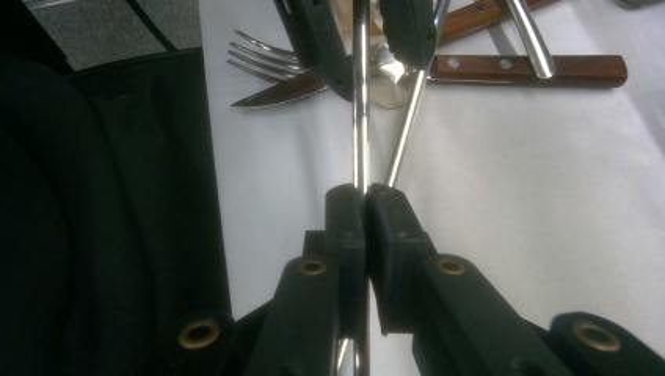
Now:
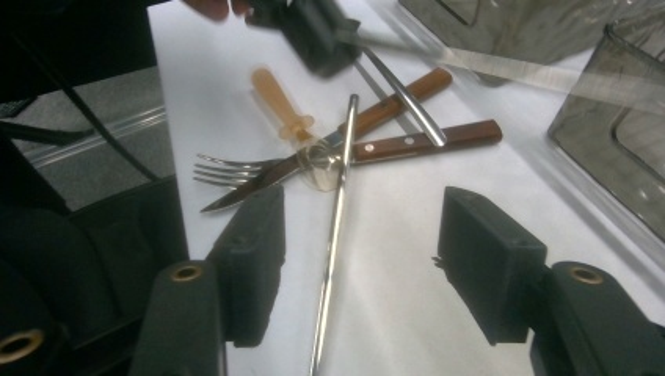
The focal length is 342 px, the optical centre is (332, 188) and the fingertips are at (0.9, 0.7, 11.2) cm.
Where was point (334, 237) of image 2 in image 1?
[393, 169]
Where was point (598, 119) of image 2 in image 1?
out of view
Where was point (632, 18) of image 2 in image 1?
out of view
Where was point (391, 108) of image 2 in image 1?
[489, 15]
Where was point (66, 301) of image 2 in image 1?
[70, 181]
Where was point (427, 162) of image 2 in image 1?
[519, 95]
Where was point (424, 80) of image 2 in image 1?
out of view
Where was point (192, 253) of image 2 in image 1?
[218, 155]
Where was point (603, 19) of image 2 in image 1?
out of view
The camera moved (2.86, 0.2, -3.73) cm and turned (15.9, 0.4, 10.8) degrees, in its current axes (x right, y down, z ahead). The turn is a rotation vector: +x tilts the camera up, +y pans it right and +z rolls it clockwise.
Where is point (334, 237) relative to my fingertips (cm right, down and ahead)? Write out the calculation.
Match in image 1: (393, 169)
Lens distortion: small
Without the rotation = (393, 169) rotated by (-15.9, -0.4, -10.8) degrees = (396, 253)
Parallax in x = 396 - 334 = 62 px
Pixels from centre = 396 - 332 = 64 px
Depth = (focal length × move right - pixels from centre × move ahead) / parallax = (342 × 2.86 - 64 × (-3.73)) / 62 = (978.12 - (-238.72)) / 62 = 1216.84 / 62 = 19.6 cm
Right of the camera = (x - centre x) × depth / focal length = (334 - 332) × 19.6 / 342 = 0.1 cm
Down from the camera = (y - centre y) × depth / focal length = (237 - 188) × 19.6 / 342 = 2.8 cm
Offset = (right, down, depth) - fingertips = (0.1, 2.8, 19.6) - (0.9, 0.7, 11.2) = (-0.8, 2.1, 8.4) cm
Would the fingertips close on that exact spot? no
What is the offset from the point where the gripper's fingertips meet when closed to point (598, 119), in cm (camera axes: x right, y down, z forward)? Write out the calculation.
Match in image 1: out of view, so can't triangulate
Depth by eye ≈ 18.6 cm
Right of the camera = (x - centre x) × depth / focal length = (598 - 332) × 18.6 / 342 = 14.5 cm
Down from the camera = (y - centre y) × depth / focal length = (119 - 188) × 18.6 / 342 = -3.8 cm
Offset = (right, down, depth) - fingertips = (14.5, -3.8, 18.6) - (0.9, 0.7, 11.2) = (13.6, -4.5, 7.4) cm
Would the fingertips close on that exact spot? no
